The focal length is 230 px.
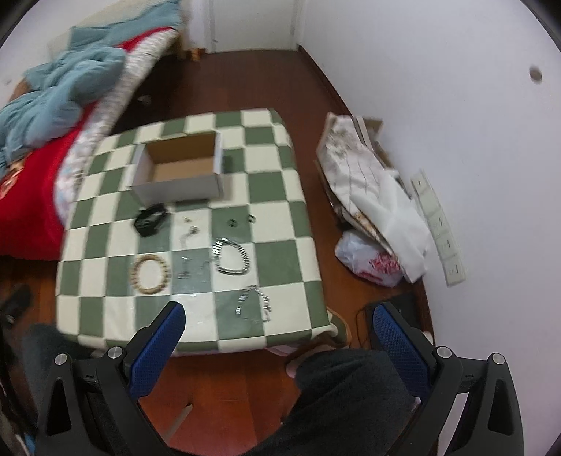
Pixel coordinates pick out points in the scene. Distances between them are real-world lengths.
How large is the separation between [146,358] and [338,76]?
168.2 centimetres

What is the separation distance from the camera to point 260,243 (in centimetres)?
39.8

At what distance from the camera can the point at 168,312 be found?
0.091 metres

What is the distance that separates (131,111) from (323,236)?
1.561 meters

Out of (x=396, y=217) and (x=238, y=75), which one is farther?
(x=238, y=75)

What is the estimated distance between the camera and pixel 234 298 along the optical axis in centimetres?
35.1

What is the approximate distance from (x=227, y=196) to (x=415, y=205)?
727 millimetres

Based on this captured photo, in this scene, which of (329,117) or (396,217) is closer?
(396,217)

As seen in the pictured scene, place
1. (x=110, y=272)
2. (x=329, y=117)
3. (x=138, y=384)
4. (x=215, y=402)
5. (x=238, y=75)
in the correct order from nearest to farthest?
1. (x=138, y=384)
2. (x=110, y=272)
3. (x=215, y=402)
4. (x=329, y=117)
5. (x=238, y=75)

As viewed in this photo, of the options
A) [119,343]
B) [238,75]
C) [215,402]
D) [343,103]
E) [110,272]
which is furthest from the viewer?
[238,75]

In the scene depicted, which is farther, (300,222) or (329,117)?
(329,117)

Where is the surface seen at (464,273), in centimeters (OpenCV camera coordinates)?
(61.3, 14.0, 55.3)

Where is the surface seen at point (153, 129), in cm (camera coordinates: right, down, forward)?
(-35.3, -28.1, 51.7)

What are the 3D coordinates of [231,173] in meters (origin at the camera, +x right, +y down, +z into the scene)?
(-0.104, -0.115, 0.461)

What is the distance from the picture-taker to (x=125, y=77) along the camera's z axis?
2.237ft

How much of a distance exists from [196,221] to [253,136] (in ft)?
0.844

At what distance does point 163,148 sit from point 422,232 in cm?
76.9

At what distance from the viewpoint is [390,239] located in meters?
0.624

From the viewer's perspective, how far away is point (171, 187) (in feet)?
1.235

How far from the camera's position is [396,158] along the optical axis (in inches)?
34.69

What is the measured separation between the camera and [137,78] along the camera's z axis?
74.3cm

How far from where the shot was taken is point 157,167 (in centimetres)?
45.3

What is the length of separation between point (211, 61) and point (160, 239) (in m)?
2.057
